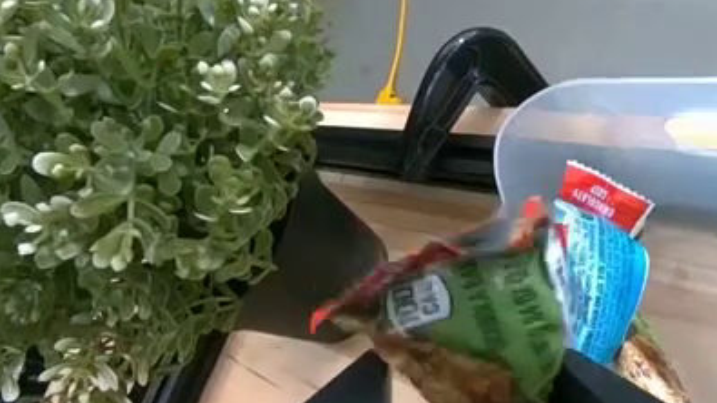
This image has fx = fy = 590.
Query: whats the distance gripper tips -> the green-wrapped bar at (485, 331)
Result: 0.023 m
